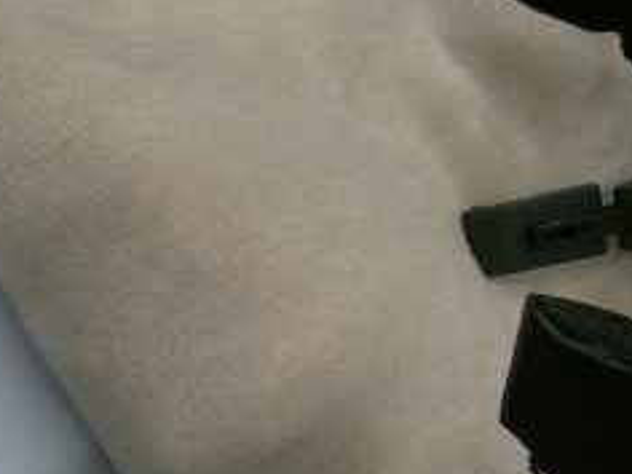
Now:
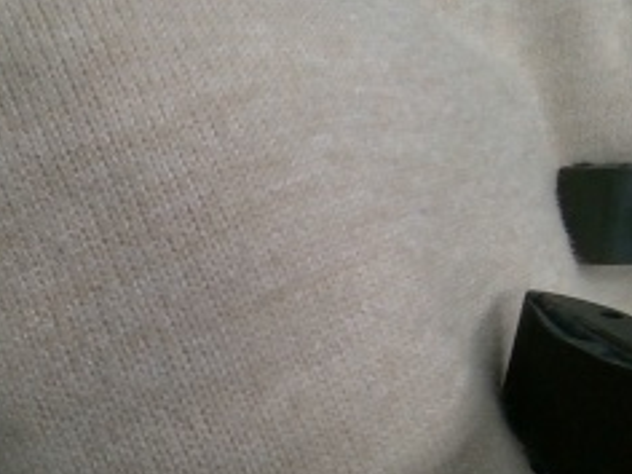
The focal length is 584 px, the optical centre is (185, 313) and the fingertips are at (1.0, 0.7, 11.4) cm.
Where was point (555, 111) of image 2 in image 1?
[450, 171]
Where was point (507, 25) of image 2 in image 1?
[405, 120]
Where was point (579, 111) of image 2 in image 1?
[465, 169]
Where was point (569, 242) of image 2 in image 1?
[476, 262]
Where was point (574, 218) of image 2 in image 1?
[476, 245]
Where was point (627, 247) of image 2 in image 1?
[517, 260]
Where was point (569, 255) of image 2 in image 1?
[479, 271]
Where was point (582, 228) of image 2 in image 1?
[483, 252]
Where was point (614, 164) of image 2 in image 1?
[495, 204]
